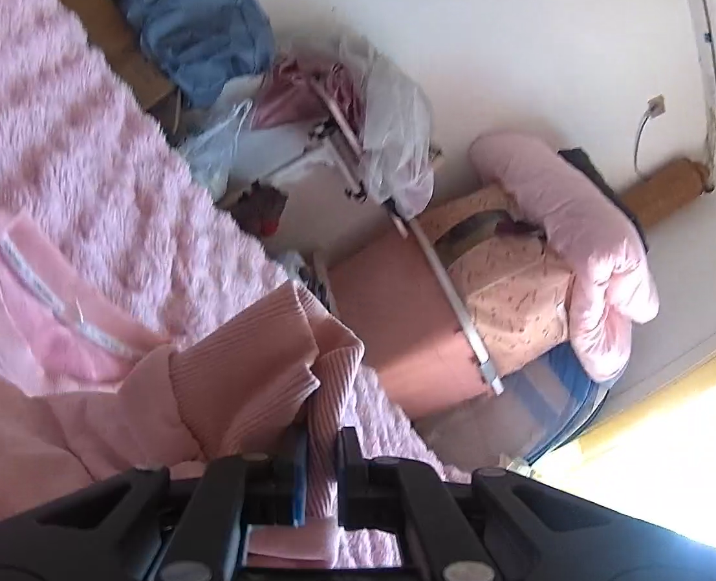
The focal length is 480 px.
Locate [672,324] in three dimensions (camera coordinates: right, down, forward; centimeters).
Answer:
(117.5, 10.9, 151.3)

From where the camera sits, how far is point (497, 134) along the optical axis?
1.604m

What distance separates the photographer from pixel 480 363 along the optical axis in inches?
54.08

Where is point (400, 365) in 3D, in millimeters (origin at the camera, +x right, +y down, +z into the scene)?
(122, 215, 1374)

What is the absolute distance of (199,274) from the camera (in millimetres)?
550

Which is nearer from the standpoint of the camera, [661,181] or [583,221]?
[583,221]

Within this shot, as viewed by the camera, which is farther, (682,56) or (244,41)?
(682,56)

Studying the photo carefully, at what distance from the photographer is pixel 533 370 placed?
1.564 metres

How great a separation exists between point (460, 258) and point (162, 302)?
3.539 ft

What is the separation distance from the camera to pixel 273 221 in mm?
1401

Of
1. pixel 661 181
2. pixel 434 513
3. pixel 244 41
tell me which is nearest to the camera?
pixel 434 513

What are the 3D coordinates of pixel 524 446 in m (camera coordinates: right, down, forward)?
(0.555, 0.507, 1.458)

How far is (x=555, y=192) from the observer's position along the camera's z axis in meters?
1.323

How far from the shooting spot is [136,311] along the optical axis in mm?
387

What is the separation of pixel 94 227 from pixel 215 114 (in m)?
1.028

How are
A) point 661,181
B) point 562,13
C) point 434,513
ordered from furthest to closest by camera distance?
1. point 661,181
2. point 562,13
3. point 434,513

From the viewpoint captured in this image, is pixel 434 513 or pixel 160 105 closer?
pixel 434 513

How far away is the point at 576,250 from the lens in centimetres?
121.9

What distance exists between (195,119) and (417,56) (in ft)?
2.375

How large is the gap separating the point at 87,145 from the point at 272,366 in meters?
0.426

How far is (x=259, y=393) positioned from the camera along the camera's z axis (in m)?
0.142

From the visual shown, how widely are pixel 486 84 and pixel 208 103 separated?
3.017 ft

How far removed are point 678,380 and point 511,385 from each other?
62.9cm
